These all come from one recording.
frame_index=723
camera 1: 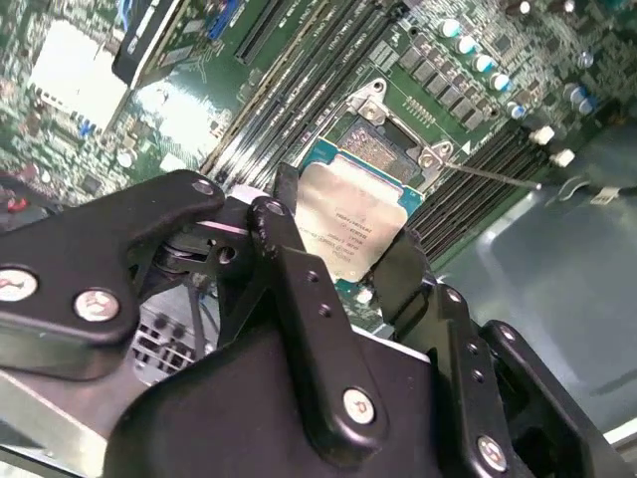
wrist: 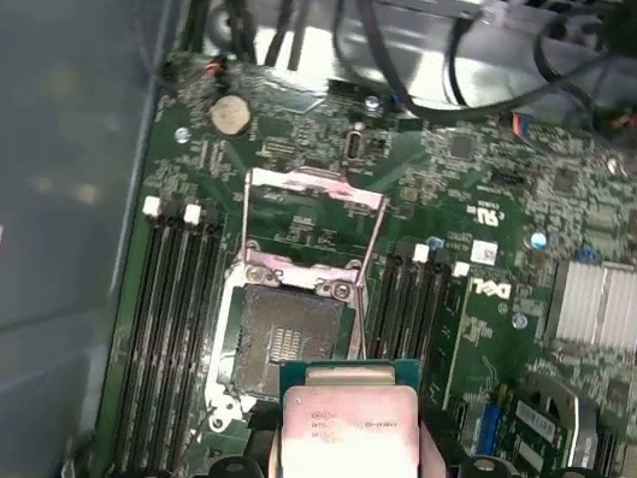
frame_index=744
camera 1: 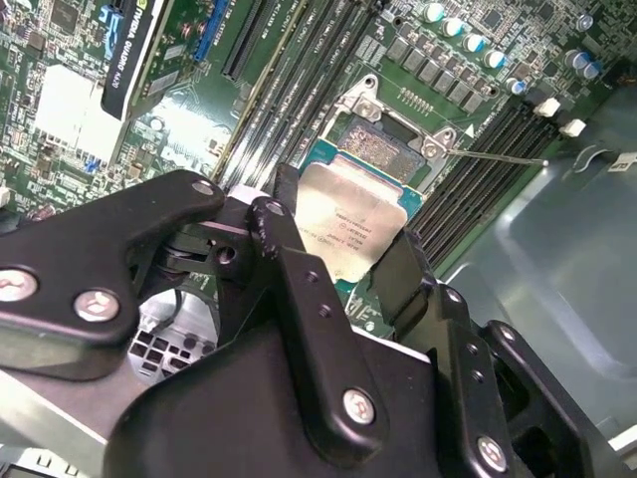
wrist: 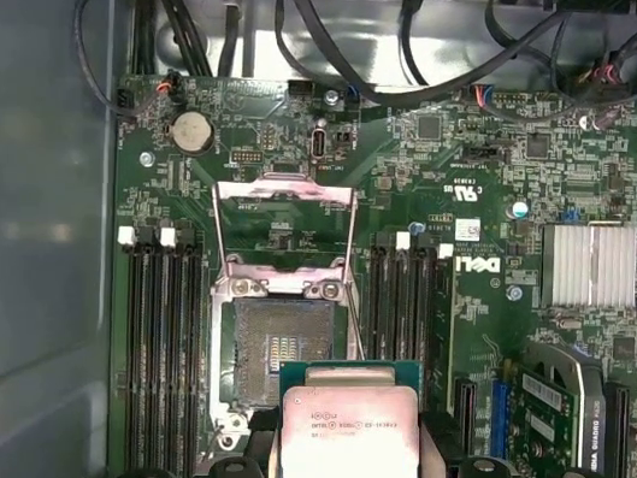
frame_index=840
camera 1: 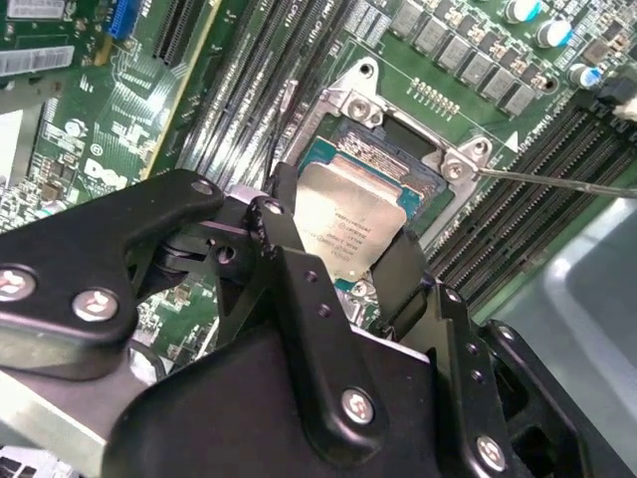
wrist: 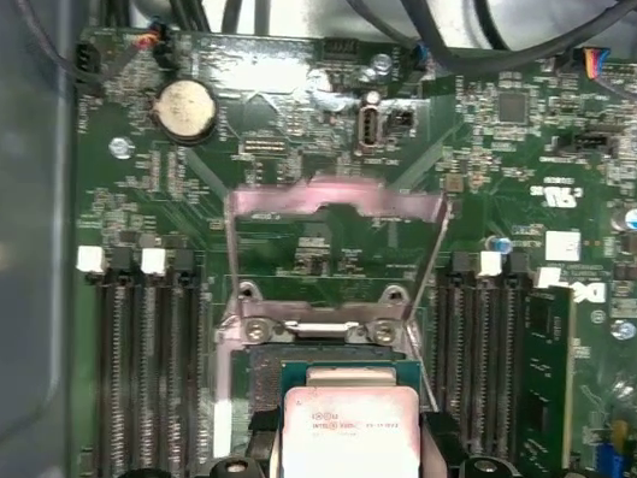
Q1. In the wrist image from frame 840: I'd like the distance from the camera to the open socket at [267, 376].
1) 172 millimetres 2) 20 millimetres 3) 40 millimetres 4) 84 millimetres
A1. 1

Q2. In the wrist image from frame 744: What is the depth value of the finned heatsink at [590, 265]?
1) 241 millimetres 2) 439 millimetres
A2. 1

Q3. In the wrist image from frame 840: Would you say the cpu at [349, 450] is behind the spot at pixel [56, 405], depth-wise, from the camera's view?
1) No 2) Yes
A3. 1

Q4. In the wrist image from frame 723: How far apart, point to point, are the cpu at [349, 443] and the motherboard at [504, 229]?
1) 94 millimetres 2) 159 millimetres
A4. 2

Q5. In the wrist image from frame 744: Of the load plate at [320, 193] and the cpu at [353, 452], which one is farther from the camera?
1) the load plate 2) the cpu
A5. 1

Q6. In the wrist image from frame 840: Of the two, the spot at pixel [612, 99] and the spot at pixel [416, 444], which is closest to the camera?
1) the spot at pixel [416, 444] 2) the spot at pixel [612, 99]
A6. 1

